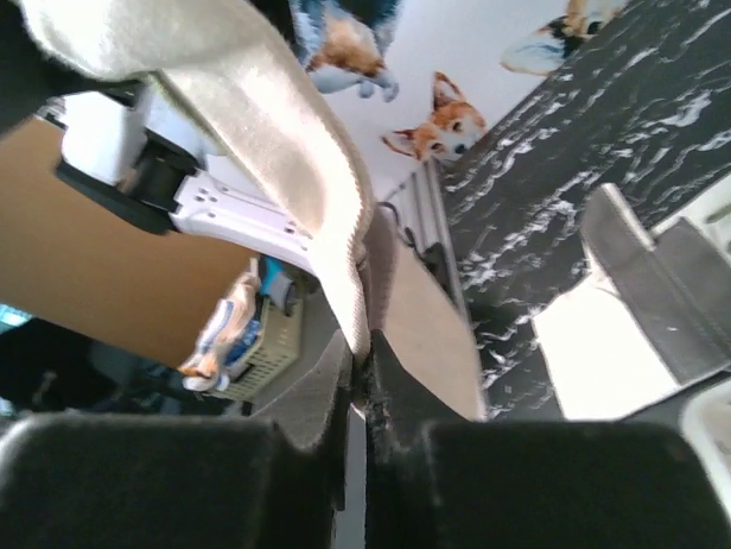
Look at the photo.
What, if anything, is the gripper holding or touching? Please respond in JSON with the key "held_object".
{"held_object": "cream-coloured cloth"}
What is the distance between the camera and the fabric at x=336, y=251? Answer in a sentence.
It's 125 mm away.
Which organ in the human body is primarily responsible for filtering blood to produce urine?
The kidney
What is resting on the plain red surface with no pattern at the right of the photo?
The surface is black with white marbling.
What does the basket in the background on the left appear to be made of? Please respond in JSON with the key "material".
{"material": "plastic"}
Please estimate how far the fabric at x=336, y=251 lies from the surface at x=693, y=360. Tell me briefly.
Close to 329 mm.
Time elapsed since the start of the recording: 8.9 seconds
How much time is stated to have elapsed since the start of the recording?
The stated elapsed time is 8.9 seconds.
